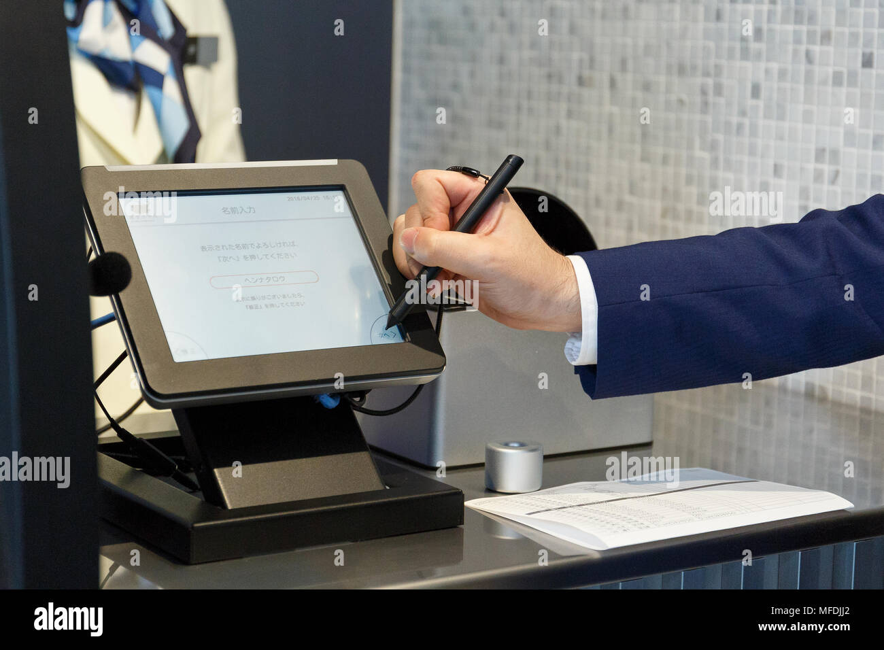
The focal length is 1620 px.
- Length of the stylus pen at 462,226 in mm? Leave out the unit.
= 145
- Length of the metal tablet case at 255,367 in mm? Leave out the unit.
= 235
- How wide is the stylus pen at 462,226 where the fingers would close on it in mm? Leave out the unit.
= 10
